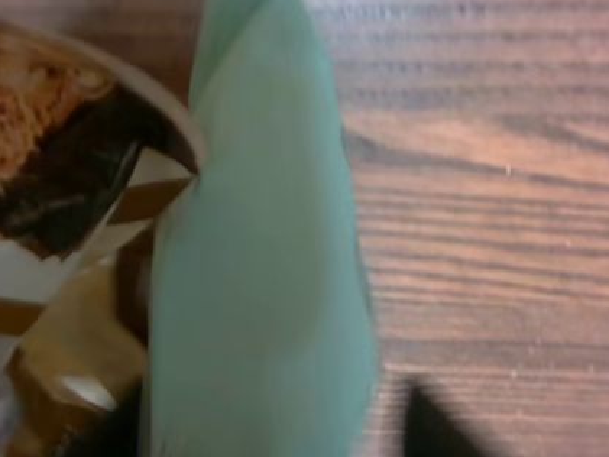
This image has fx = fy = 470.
Q1. Which of these two is further from the camera: the spot at [33, 245], the spot at [508, 88]?
A1. The spot at [508, 88].

Q2. What is the distance between the camera and the spot at [456, 62]? Roughly is fine.
A2. 13cm.

Q3. Would you say the spot at [424, 117] or the spot at [88, 123] is farther from the camera?
A3. The spot at [424, 117].

Q4. distance camera the spot at [583, 172]
Roughly is fine.
A4. 14cm.

Q5. Estimate depth: the spot at [605, 31]. Roughly is fine.
A5. 13cm.

Q6. Between the spot at [456, 62] and the spot at [33, 245], how far is it? Roughly is fine.
A6. 11cm.

